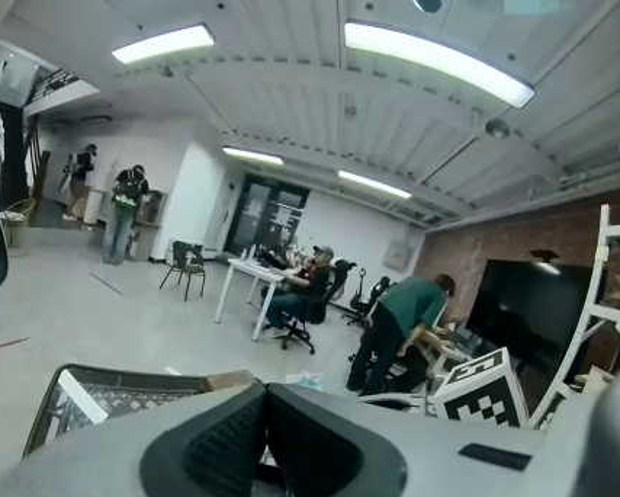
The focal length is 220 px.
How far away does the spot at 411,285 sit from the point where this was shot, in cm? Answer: 197.0cm.
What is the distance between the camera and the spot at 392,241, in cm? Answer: 489.6cm.
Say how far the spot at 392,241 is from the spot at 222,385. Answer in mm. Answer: 4887mm.
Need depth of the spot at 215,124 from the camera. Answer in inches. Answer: 151.3in.
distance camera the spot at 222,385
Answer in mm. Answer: 502mm.
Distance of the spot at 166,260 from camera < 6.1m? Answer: Yes.
